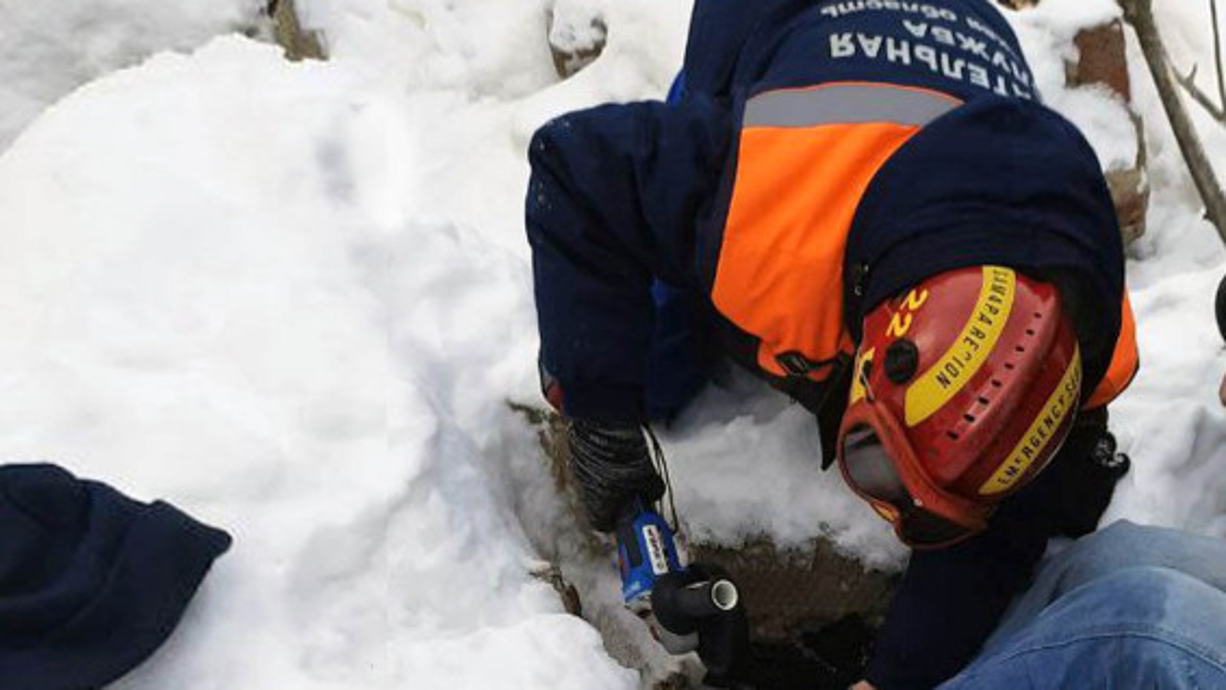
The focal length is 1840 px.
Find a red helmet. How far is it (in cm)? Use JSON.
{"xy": [958, 400], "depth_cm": 174.3}
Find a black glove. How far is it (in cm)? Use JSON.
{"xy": [610, 471], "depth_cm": 232.7}
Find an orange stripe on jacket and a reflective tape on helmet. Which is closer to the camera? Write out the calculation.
Orange stripe on jacket: pixel (797, 233), depth ≈ 191.3 cm
Reflective tape on helmet: pixel (964, 348), depth ≈ 173.3 cm
Compare the depths: 173.3 < 191.3
Answer: reflective tape on helmet
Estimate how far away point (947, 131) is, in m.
1.877
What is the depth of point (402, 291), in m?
2.551
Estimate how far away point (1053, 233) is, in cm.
179.4
